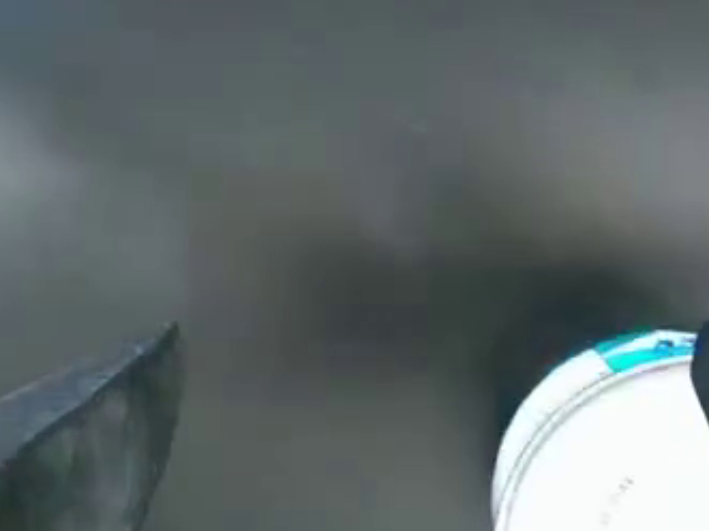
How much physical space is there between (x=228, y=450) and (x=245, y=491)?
0.039 ft

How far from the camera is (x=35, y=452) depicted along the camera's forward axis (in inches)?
2.79

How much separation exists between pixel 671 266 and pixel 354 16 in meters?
0.100

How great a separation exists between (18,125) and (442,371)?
0.132 meters

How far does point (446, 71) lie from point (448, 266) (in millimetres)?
49

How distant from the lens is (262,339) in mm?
187

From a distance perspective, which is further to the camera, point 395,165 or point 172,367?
point 395,165

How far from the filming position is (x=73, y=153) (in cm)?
19.0

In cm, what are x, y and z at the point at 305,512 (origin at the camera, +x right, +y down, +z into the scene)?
(-1.3, 6.6, 19.0)

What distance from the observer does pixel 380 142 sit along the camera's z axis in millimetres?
176

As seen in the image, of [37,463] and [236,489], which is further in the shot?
[236,489]

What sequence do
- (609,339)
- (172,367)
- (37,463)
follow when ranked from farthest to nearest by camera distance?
(609,339) → (172,367) → (37,463)

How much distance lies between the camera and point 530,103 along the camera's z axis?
0.553 ft

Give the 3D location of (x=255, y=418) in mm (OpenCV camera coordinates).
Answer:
(-26, 41, 189)

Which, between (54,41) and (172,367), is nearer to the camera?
(172,367)

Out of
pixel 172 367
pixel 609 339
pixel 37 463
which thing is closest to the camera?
pixel 37 463

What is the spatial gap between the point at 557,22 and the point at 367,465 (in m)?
0.123

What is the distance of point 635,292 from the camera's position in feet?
0.554

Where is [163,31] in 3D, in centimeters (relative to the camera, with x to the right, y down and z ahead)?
(-5.0, -6.1, 18.3)

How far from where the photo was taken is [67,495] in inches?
3.04

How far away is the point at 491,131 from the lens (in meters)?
0.171

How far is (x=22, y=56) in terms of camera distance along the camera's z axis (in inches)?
7.49

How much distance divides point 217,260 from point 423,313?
5.6cm
